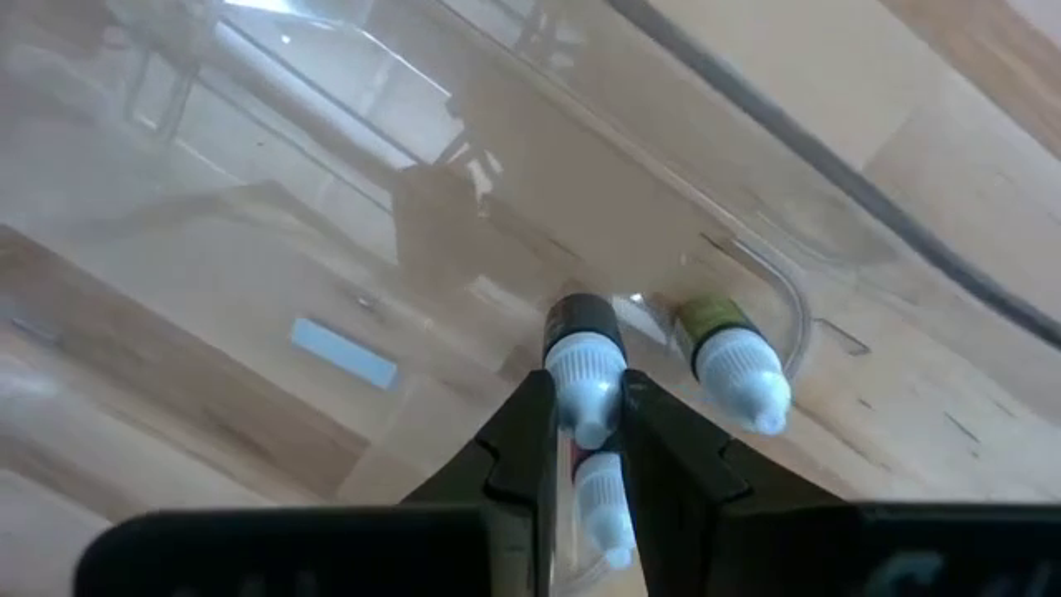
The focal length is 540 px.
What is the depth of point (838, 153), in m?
0.137
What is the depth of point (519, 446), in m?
0.072
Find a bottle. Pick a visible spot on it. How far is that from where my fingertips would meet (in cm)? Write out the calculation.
Where the fingertips would meet: pixel (591, 390), depth ≈ 10.9 cm
Bottle: pixel (735, 362), depth ≈ 11.8 cm
Ahead = object depth - fingertip depth = 11.8 - 10.9 = 0.9 cm
Right of the fingertips ≈ 3.3 cm
Down from the fingertips ≈ -0.5 cm
Total distance = √(ahead² + right² + down²) = √(0.9² + 3.3² + (-0.5)²) = 3.5 cm
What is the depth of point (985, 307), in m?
0.149
